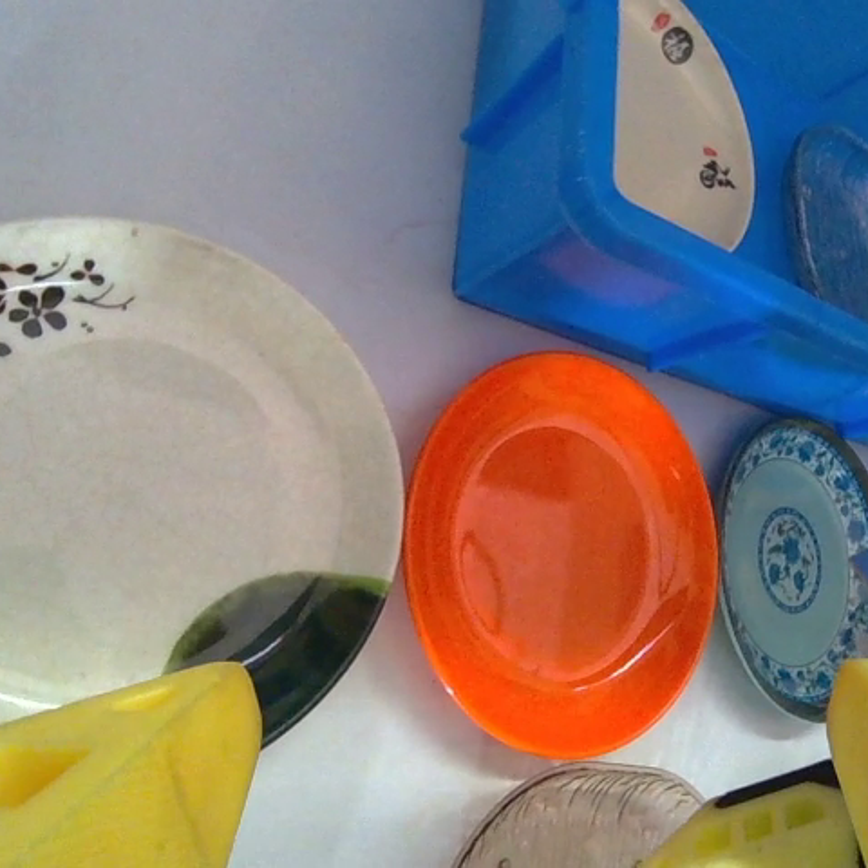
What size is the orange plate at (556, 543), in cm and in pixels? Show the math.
Physical size: about 14.7 cm
Edges: (559, 353), (559, 760)
Apparent size = 760 - 353 = 407 px
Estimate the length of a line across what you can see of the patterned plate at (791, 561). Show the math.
Physical size: about 14.8 cm
Edges: (802, 420), (806, 720)
Apparent size = sqrt((806 - 802)^2 + (720 - 420)^2) = 300 px
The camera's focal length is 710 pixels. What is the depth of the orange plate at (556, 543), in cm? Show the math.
Distance = focal length * physical size / apparent size = 710 * 14.7 / 407 = 25.6 cm
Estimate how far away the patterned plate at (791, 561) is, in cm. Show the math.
Distance = focal length * physical size / apparent size = 710 * 14.8 / 300 = 35.0 cm
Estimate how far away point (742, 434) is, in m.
0.362
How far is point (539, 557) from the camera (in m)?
0.268
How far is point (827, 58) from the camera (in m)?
0.415
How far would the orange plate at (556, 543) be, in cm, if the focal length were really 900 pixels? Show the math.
Distance = focal length * physical size / apparent size = 900 * 14.7 / 407 = 32.5 cm
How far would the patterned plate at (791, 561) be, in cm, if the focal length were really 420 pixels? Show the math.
Distance = focal length * physical size / apparent size = 420 * 14.8 / 300 = 20.7 cm
